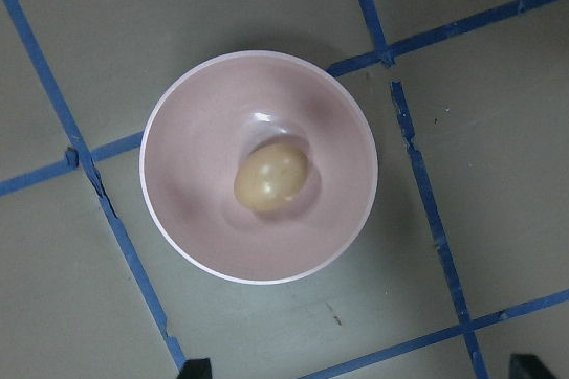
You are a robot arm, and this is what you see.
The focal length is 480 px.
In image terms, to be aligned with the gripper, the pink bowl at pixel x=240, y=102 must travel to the right.
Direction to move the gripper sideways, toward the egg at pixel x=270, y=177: left.
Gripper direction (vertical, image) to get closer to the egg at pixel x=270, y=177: up.
